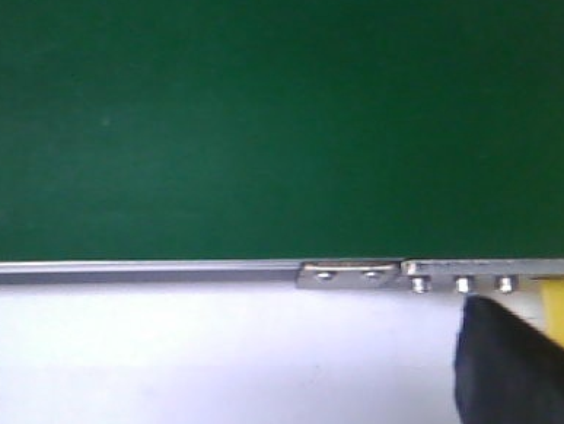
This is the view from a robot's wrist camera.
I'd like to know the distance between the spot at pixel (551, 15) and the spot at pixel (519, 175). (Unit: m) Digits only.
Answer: 0.060
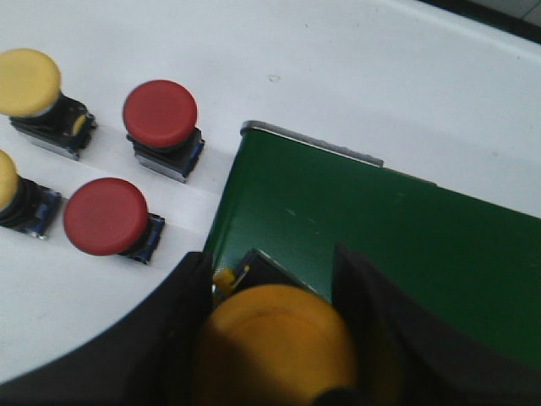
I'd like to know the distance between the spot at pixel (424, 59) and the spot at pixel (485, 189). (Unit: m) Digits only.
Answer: 0.115
